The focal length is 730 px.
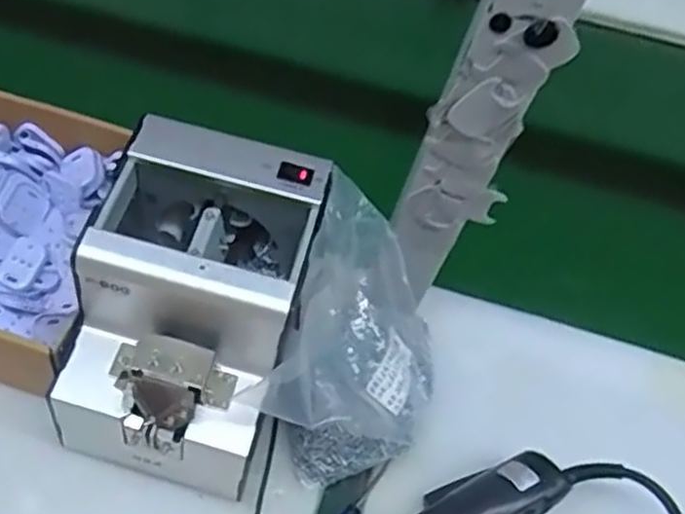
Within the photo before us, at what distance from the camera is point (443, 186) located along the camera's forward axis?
1.544 feet

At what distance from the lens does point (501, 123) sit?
16.82 inches

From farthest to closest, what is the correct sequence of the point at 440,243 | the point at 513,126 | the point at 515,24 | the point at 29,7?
the point at 29,7
the point at 440,243
the point at 513,126
the point at 515,24

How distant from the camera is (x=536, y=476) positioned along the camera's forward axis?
47.3 cm

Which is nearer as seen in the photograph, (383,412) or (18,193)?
(383,412)

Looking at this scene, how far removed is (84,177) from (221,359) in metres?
0.202

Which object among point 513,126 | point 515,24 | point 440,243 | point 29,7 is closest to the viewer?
point 515,24

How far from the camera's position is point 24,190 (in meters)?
0.531

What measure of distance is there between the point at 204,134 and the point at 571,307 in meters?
0.451

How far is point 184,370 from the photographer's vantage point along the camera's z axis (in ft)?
1.310

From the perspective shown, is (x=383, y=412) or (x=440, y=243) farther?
(x=440, y=243)

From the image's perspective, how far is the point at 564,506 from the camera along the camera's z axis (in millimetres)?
490

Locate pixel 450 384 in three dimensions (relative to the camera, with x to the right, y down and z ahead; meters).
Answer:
(0.075, 0.093, 0.537)

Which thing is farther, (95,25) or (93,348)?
(95,25)

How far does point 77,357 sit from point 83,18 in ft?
1.667

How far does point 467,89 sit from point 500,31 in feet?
0.117

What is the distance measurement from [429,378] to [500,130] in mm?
178

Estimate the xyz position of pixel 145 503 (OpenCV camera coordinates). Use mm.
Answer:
(-125, 158, 439)

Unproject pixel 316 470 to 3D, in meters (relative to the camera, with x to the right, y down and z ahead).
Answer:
(-0.017, 0.142, 0.474)

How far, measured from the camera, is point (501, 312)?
581mm

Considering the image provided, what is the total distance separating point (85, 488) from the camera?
0.436m

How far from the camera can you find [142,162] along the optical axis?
1.441 feet

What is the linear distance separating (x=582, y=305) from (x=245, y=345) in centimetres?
43.3
